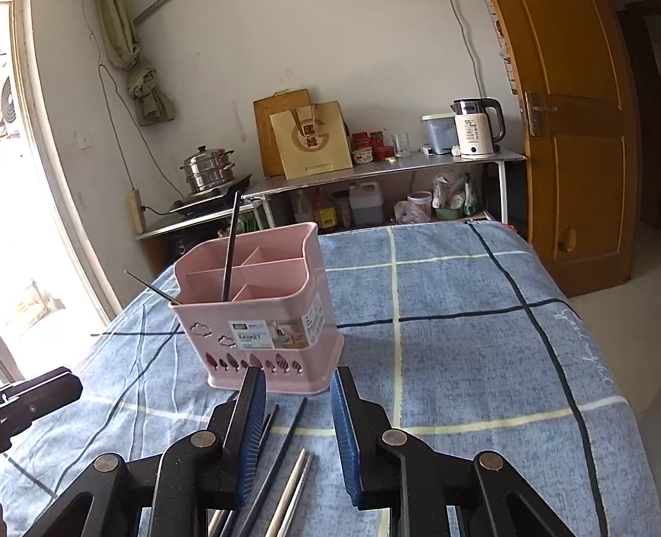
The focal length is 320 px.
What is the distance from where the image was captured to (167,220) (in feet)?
4.90

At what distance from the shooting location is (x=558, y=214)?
1148 millimetres

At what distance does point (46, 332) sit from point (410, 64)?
12.750 feet

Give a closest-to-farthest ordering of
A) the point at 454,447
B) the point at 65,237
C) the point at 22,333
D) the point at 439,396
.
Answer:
the point at 454,447 → the point at 439,396 → the point at 65,237 → the point at 22,333

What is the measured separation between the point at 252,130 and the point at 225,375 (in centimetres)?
159.4

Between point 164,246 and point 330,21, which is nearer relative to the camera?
point 330,21

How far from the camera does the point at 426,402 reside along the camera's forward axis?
251 mm

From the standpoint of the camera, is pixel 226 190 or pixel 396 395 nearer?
pixel 396 395

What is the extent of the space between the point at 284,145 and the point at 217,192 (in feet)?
1.20

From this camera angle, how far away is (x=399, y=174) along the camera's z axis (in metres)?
1.57

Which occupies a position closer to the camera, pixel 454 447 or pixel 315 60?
pixel 454 447

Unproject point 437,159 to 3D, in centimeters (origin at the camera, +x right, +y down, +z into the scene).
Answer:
(44.9, -45.6, 123.6)

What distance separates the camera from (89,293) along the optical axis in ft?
4.07

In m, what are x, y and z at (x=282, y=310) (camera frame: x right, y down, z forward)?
(-0.039, 0.034, 0.258)

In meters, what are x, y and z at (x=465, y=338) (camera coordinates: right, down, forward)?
(0.144, 0.070, 0.313)

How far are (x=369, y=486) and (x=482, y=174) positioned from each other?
5.521 ft

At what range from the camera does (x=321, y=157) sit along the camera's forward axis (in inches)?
54.56

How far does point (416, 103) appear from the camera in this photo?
4.702ft

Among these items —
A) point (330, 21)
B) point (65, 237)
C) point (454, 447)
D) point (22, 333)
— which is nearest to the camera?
point (454, 447)

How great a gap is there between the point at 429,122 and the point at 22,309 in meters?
4.36

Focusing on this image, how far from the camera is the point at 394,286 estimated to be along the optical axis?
435 millimetres

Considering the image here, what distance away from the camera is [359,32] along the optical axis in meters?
1.31

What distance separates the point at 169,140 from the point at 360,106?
1.14 metres
